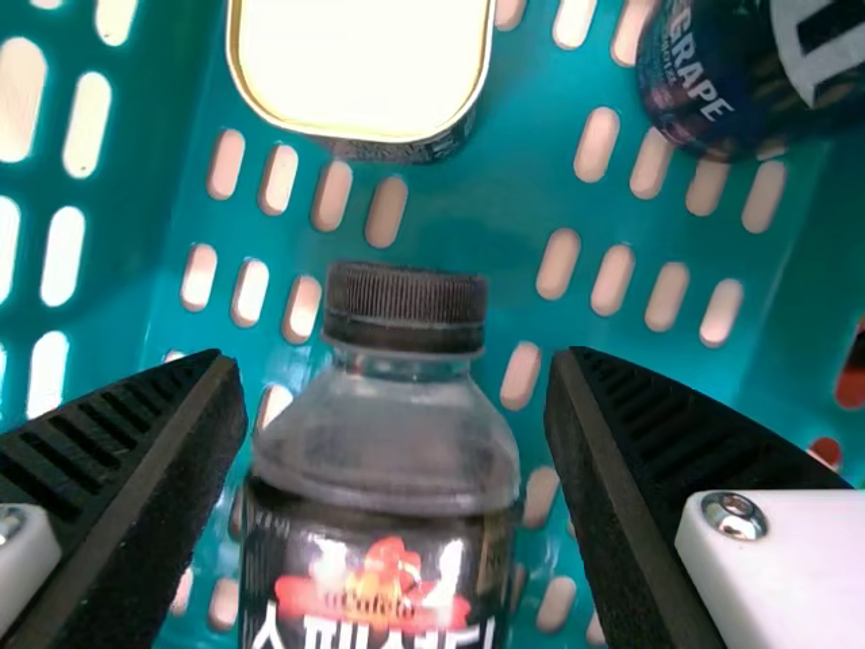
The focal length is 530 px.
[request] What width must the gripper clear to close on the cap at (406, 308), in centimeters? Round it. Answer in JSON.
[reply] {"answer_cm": 2}
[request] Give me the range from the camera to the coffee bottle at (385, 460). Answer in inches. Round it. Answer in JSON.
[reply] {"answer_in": 4}
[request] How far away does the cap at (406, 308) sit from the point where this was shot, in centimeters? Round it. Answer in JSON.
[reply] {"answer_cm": 11}
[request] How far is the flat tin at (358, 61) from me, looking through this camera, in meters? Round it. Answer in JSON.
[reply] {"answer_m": 0.11}
